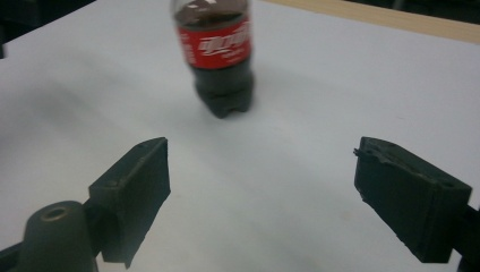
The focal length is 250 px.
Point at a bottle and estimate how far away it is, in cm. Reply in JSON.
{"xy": [212, 20], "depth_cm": 18.2}
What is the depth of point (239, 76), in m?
0.218
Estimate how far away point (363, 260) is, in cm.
16.0
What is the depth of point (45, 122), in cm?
27.8
